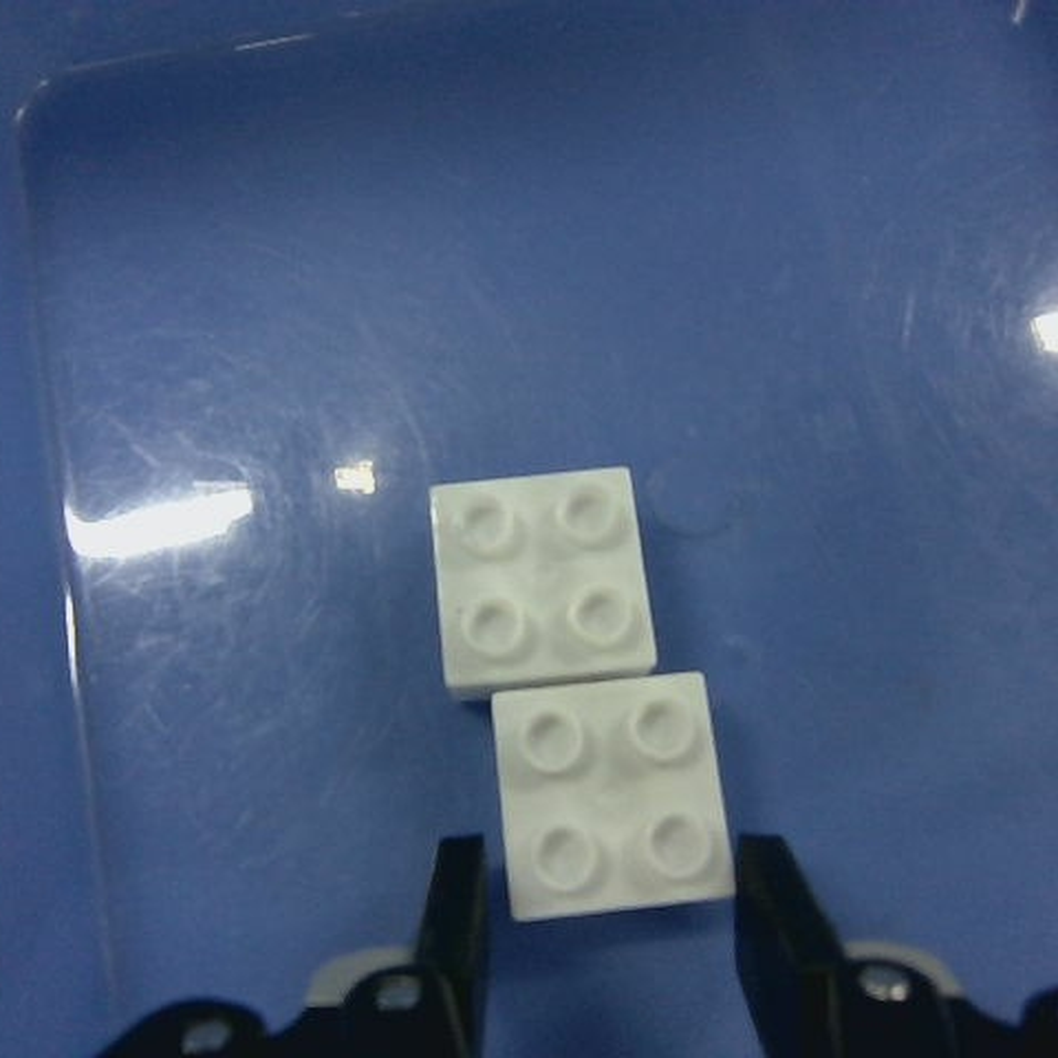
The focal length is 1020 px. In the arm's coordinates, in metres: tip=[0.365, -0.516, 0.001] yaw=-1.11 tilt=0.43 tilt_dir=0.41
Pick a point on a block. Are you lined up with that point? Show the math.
Block: at (607, 765)
Where the gripper would land: (613, 904)
Gap right in the picture ≈ -0.002 m
Gap up in the picture ≈ 0.019 m
Picture right, in the arm's axes = (cos(yaw), sin(yaw)) = (cos(-1.11), sin(-1.11)) = (0.445, -0.896)
Picture up, in the arm's axes = (-sin(yaw), cos(yaw)) = (0.896, 0.445)
Move = gap right × picture right + gap up × picture up = -0.002 × (0.445, -0.896) + 0.019 × (0.896, 0.445) = (0.016, 0.010) m
Goal = tip + move = (0.365, -0.516) + (0.016, 0.010) = (0.381, -0.506) m
Distance to move = √(0.016² + 0.010²) = 0.019 m
Lined up (within 0.02 m)? 0.019 < 0.02, so yes
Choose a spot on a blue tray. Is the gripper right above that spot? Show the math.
Blue tray: at (258, 265)
Where the gripper would land: (613, 904)
Gap right in the picture ≈ -0.063 m
Gap up in the picture ≈ 0.114 m
Picture right, in the arm's axes = (cos(yaw), sin(yaw)) = (cos(-1.11), sin(-1.11)) = (0.445, -0.896)
Picture up, in the arm's axes = (-sin(yaw), cos(yaw)) = (0.896, 0.445)
Move = gap right × picture right + gap up × picture up = -0.063 × (0.445, -0.896) + 0.114 × (0.896, 0.445) = (0.074, 0.107) m
Goal = tip + move = (0.365, -0.516) + (0.074, 0.107) = (0.439, -0.409) m
Distance to move = √(0.074² + 0.107²) = 0.130 m
Lined up (within 0.02 m)? 0.130 ≥ 0.02, so no
